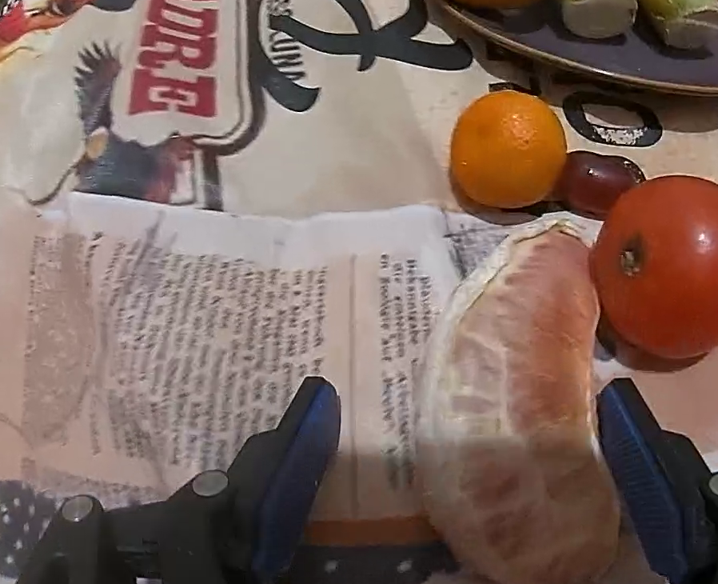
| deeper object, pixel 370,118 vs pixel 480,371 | Pixel 370,118. |
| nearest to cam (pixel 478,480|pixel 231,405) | Pixel 478,480. |
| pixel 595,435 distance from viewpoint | 11 centimeters. |
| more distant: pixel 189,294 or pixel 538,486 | Pixel 189,294. |
